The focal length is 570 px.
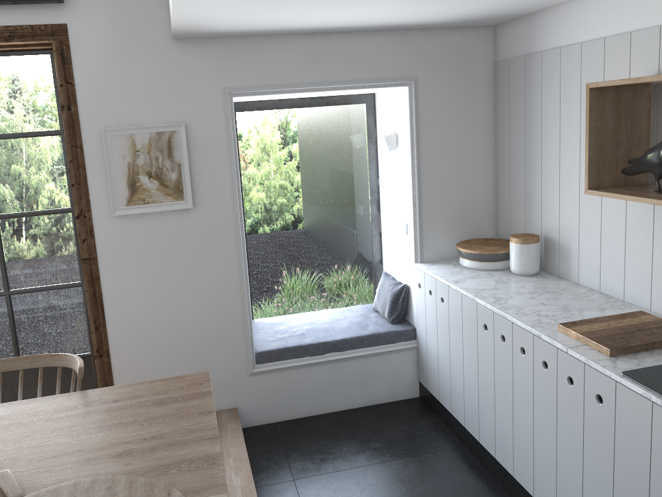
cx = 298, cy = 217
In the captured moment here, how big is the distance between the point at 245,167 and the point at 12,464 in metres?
2.48

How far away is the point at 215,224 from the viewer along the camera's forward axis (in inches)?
128

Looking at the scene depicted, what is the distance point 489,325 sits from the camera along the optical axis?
8.92 ft

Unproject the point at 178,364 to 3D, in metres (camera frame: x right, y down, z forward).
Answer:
(-0.70, 0.85, 3.33)

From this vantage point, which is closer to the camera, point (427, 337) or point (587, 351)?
point (587, 351)

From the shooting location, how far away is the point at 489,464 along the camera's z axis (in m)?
2.87

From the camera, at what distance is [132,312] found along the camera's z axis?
3232 mm

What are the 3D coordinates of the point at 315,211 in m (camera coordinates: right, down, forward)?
(0.12, -0.05, 3.99)

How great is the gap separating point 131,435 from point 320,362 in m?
1.88

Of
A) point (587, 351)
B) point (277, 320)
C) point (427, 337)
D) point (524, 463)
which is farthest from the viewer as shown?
point (277, 320)

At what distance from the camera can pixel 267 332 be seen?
372 centimetres

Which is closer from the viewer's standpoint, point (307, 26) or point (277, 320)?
point (307, 26)

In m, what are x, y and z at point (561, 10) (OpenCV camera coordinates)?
(1.31, -1.04, 2.86)

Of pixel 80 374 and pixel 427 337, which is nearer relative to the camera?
pixel 80 374

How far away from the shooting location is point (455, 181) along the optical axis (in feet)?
11.6

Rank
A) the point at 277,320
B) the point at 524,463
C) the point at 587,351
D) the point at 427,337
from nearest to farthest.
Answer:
the point at 587,351, the point at 524,463, the point at 427,337, the point at 277,320

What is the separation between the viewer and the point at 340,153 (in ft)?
13.0

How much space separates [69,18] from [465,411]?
9.63 feet

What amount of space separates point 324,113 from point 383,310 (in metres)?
1.39

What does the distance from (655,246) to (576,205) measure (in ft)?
1.66

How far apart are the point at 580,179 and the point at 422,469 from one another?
1.67 metres

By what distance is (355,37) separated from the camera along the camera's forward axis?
327 cm

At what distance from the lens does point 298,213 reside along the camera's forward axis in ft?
13.0
